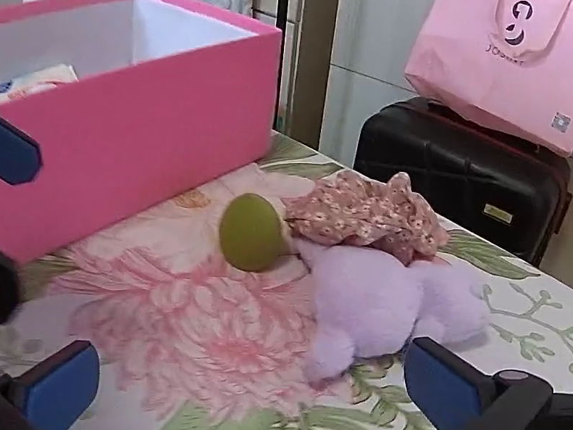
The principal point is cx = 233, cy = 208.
where is the purple plush toy relative to the camera? answer as x, y, z in millimeters, using x right, y down, z forward.
Answer: 68, 38, 275
In the camera's frame, with x right, y down, z forward, what is the (x, y, z) position of the green soft ball in millimeters?
Answer: 3, 4, 322
